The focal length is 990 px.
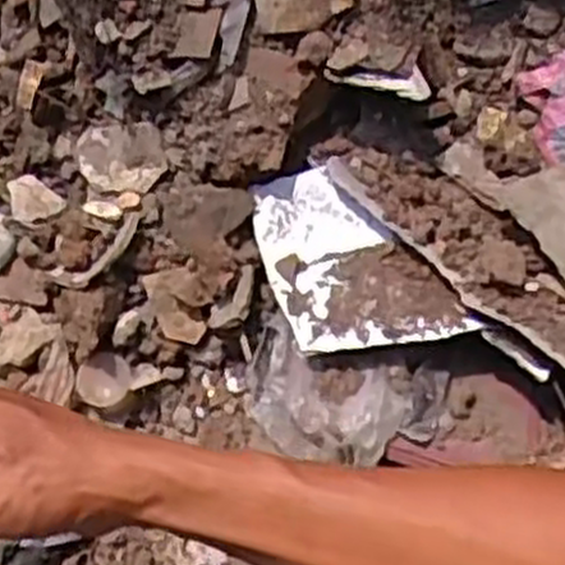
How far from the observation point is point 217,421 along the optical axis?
0.81m

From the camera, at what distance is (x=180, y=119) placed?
2.632 ft

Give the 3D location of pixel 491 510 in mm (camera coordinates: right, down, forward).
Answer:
(85, 93, 429)

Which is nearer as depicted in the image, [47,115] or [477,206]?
[477,206]

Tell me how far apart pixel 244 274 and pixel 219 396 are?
0.10 m

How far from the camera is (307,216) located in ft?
2.65

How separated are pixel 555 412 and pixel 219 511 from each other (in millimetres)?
422

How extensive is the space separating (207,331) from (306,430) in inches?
4.42

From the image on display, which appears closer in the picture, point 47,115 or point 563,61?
point 563,61

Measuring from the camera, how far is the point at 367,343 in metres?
0.77

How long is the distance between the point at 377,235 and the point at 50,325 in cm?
27.8

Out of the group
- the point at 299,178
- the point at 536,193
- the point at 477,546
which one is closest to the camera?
the point at 477,546

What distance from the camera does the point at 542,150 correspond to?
2.523 feet

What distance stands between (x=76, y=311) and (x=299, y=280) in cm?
18.0

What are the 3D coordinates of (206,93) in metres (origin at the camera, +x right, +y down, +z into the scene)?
(-0.062, -0.155, 0.798)

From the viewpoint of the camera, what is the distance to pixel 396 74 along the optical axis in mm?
744

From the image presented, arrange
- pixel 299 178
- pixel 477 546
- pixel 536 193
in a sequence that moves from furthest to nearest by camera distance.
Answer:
1. pixel 299 178
2. pixel 536 193
3. pixel 477 546

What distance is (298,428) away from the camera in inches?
30.39

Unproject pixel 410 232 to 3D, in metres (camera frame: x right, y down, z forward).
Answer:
(0.098, -0.040, 0.768)

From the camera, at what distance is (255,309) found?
0.80 m

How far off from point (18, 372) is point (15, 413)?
1.270 ft

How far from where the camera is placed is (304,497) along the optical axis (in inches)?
17.24

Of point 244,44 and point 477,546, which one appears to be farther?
point 244,44
